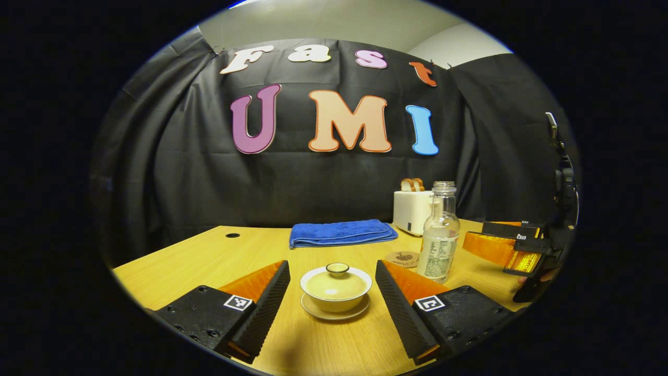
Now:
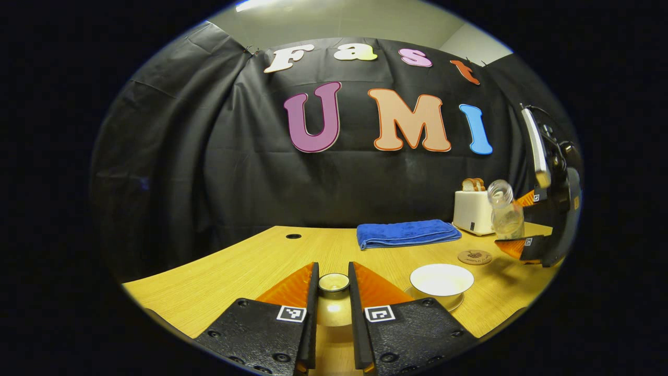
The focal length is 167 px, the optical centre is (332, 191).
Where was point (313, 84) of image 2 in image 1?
[260, 86]
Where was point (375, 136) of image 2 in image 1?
[311, 137]
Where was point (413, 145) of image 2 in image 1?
[349, 146]
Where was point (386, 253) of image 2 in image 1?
[312, 252]
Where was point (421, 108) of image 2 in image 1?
[363, 109]
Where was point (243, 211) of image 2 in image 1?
[190, 212]
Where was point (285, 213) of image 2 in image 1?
[228, 213]
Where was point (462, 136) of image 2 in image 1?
[405, 136]
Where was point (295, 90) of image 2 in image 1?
[243, 91]
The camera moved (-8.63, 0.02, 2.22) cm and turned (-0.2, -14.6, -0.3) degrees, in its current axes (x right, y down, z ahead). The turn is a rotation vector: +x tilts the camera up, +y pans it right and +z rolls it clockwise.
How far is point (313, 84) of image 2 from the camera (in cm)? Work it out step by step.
In image 1: (260, 86)
Lens distortion: too large to triangulate
Estimated depth ≈ 63.0 cm
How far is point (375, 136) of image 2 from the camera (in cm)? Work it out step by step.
In image 1: (311, 137)
Lens distortion: too large to triangulate
Estimated depth ≈ 59.6 cm
